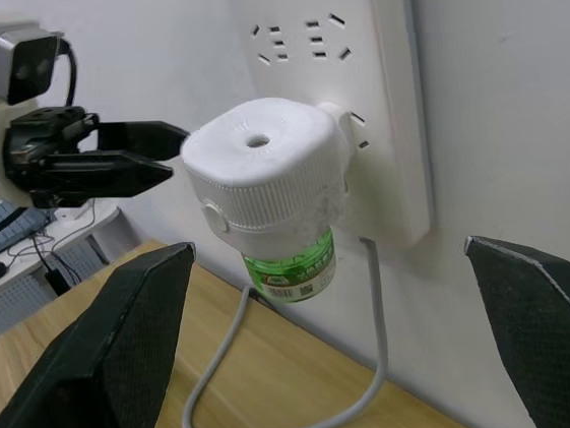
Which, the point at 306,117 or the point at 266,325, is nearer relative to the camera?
the point at 306,117

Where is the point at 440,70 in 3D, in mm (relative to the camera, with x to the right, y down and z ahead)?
(67, -62, 168)

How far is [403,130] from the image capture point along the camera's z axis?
17.2 cm

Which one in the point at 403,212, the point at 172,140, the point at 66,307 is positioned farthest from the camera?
the point at 66,307

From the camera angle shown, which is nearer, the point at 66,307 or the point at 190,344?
the point at 190,344

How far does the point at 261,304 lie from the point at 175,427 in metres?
0.154

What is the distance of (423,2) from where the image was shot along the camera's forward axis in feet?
0.515

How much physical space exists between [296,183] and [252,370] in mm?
303

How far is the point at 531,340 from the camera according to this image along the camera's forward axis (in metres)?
0.075

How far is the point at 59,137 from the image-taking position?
250mm

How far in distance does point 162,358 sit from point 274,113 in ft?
0.368

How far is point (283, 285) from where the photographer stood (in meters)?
0.179

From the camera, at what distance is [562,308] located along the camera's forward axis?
2.65 inches

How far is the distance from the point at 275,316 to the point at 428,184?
288 mm

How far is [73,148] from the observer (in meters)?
0.260

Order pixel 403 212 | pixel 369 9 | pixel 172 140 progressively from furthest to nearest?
pixel 172 140 → pixel 403 212 → pixel 369 9

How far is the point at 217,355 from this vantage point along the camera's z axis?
41.3cm

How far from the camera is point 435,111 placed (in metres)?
0.180

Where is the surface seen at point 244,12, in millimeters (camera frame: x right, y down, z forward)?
(-19, -94, 185)

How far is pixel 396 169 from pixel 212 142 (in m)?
0.082

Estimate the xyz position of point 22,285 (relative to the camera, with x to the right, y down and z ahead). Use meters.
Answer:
(-0.580, 0.157, 0.893)

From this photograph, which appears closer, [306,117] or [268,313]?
[306,117]

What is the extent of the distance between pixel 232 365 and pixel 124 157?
10.14 inches
